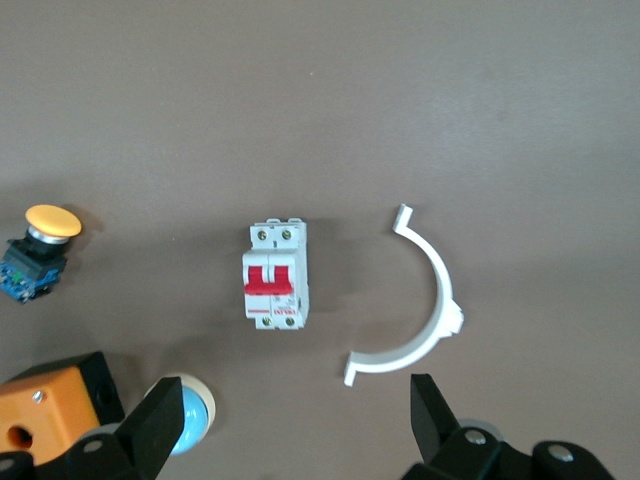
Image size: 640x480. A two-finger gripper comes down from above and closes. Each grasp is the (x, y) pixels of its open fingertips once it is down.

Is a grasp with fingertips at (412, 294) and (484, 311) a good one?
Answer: Yes

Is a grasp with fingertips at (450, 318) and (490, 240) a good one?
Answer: No

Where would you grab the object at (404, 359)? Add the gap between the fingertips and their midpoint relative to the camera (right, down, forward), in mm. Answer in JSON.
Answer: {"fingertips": [[419, 308], [469, 323]], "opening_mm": 43, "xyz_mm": [99, 60, 313]}

